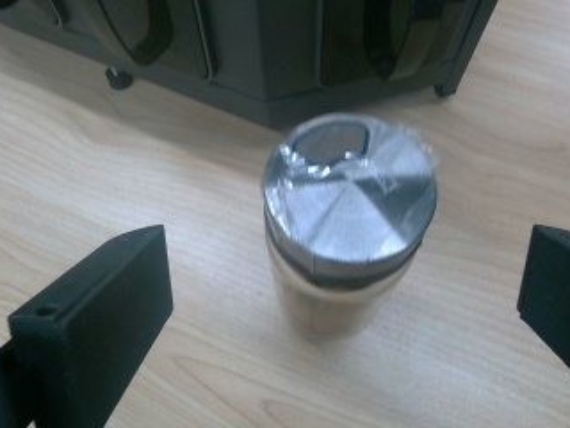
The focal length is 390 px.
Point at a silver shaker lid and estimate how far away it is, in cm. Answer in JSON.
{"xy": [350, 186], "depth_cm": 11.8}
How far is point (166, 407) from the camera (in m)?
0.18
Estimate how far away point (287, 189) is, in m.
0.12
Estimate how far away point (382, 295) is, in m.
0.14
